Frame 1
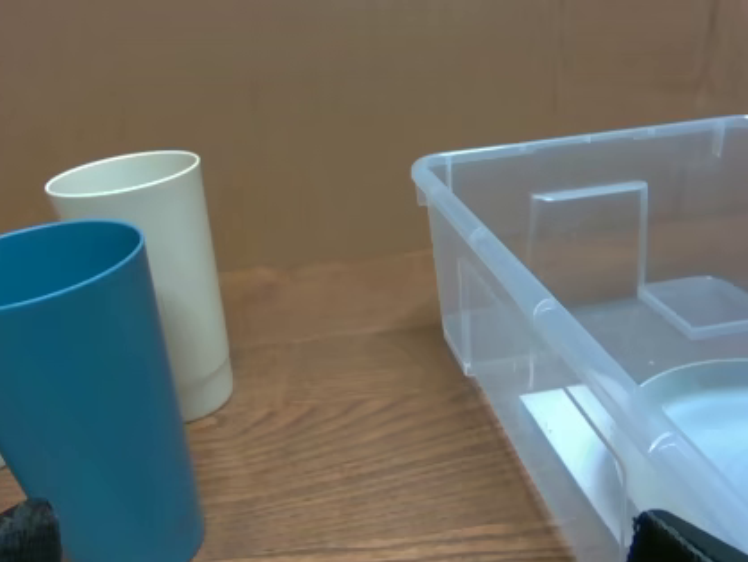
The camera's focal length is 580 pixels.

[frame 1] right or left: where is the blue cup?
Left.
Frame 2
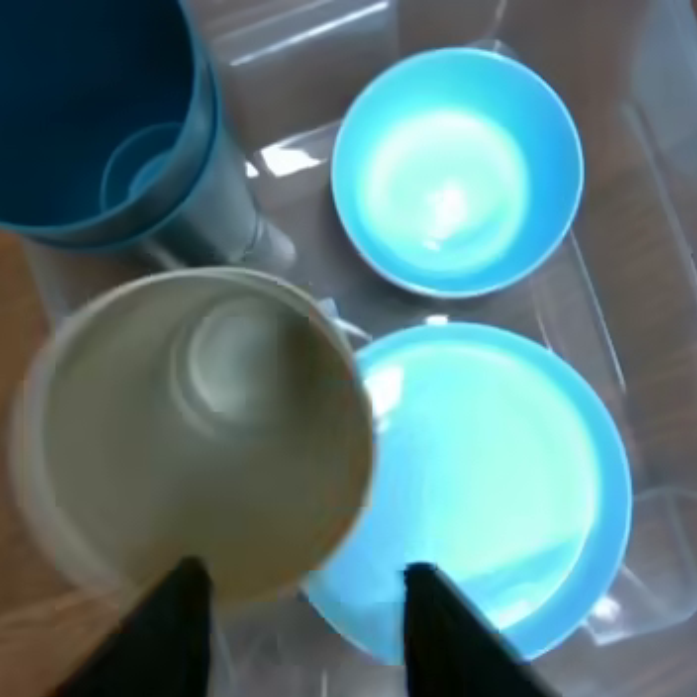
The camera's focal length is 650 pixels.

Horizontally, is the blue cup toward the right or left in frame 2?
Right.
